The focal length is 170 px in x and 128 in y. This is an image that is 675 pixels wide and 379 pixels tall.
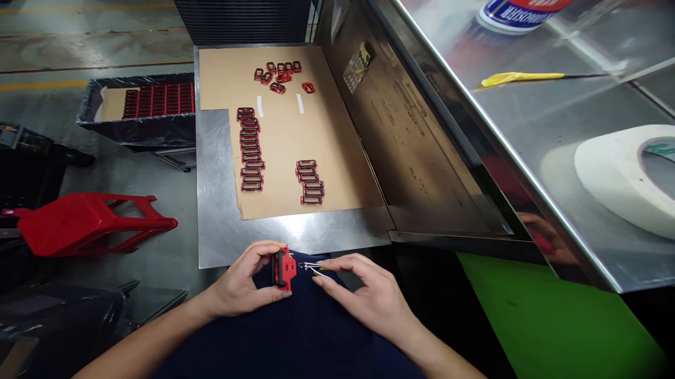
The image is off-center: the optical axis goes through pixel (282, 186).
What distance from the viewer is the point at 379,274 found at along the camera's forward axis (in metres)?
0.205

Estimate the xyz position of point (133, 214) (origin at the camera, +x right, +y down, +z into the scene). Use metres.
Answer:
(-1.260, 0.317, 1.407)

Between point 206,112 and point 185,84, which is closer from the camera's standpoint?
point 206,112

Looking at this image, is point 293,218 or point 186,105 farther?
point 186,105

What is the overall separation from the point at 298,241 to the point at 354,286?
0.264 m

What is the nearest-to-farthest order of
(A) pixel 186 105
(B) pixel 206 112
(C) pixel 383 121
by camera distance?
1. (C) pixel 383 121
2. (B) pixel 206 112
3. (A) pixel 186 105

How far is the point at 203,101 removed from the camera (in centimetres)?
63.0

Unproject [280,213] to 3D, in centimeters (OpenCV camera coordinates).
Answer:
(-0.6, 11.0, 50.2)

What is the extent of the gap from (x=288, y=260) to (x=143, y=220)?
1.285m

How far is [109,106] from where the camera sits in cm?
76.9

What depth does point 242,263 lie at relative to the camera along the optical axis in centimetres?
22.4

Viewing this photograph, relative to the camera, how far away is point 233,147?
567mm

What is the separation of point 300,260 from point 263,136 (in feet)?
1.702

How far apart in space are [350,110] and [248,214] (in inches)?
24.33

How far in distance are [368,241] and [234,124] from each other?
66.8 cm

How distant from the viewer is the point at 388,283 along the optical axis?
0.651 feet

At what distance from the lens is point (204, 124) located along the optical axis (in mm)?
601

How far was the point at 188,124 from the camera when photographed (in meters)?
0.774

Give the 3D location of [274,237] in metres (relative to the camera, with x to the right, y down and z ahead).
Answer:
(-0.022, 0.197, 0.481)

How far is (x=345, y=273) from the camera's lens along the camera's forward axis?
0.729 feet

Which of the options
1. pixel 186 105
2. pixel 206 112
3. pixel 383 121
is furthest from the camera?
pixel 186 105

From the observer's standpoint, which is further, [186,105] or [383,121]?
[186,105]

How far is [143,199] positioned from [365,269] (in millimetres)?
1525
